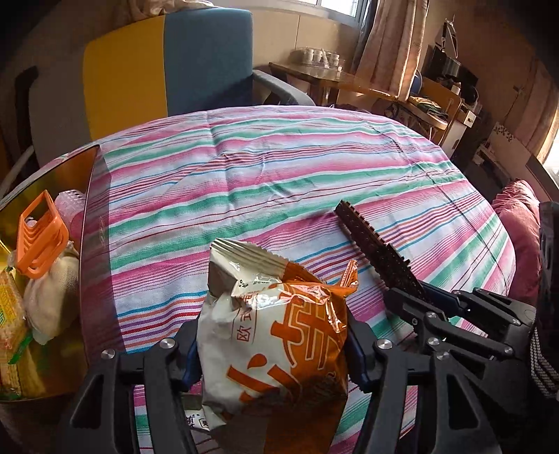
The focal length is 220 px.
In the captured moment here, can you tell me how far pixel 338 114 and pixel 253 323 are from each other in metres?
0.50

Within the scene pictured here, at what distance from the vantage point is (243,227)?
19.2 centimetres

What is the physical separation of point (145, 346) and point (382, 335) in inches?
6.84

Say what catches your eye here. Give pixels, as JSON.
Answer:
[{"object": "red cushion", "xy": [521, 227]}, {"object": "gold-lined box", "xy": [70, 168]}, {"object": "orange plastic clip", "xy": [40, 238]}]

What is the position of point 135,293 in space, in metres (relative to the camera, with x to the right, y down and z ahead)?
(-0.109, 0.039, 0.141)

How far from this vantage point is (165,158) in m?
0.25

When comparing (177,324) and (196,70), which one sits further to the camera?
(196,70)

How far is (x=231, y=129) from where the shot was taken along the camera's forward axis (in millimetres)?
306

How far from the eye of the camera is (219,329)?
77 mm

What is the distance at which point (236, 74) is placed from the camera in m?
0.68

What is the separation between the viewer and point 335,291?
8.8 centimetres

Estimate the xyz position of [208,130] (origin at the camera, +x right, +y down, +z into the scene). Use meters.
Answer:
(-0.109, -0.187, 0.306)

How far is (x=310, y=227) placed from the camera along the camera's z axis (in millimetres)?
201

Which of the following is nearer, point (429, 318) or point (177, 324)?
point (429, 318)

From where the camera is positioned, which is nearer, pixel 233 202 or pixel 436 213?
pixel 233 202

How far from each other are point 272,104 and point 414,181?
3.607 ft

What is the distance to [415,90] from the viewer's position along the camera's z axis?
3.703ft

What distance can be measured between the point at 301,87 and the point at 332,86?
19.23 inches
